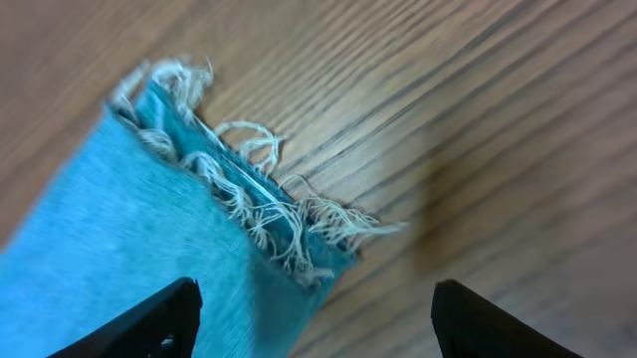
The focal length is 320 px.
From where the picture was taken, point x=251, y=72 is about 142 mm away.
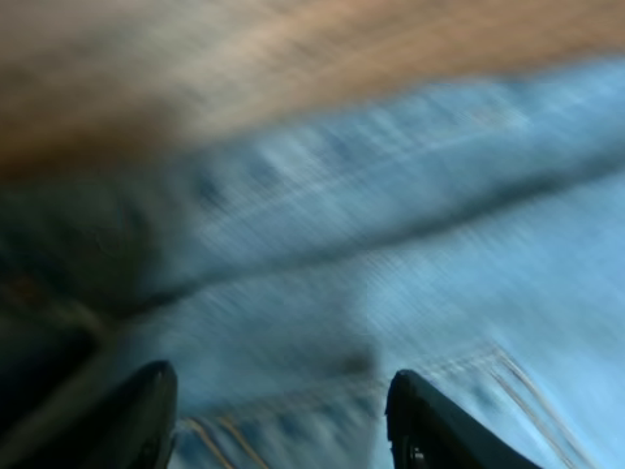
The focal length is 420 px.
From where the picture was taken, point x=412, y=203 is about 133 mm away.
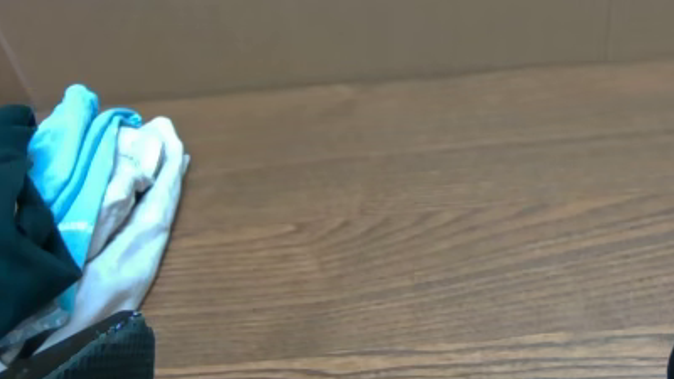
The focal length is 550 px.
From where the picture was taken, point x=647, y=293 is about 298 mm away.
